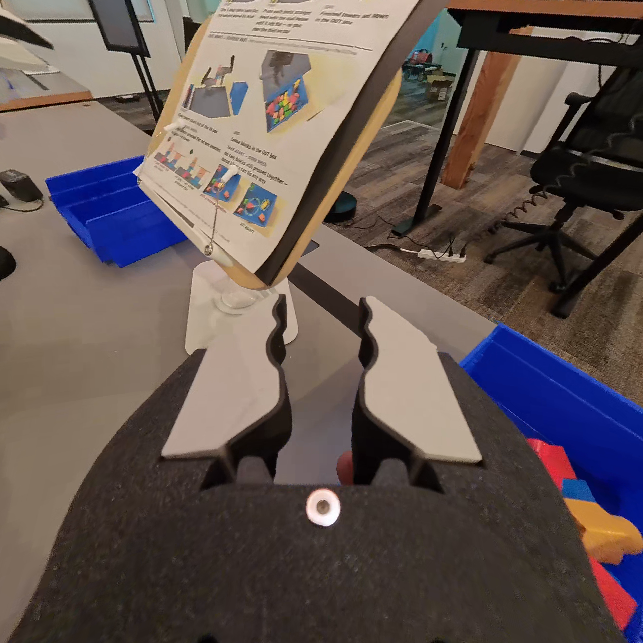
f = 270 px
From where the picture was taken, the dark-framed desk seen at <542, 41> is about 95 cm away.
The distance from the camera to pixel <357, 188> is 237 cm.
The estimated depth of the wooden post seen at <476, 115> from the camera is 202 cm.
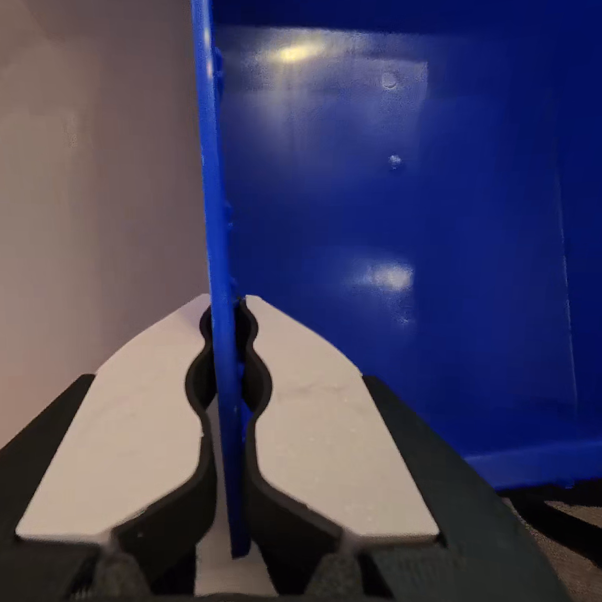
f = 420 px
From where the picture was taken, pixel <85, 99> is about 19 cm away.
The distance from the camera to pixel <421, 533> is 6 cm.
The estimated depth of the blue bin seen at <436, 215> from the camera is 24 cm.
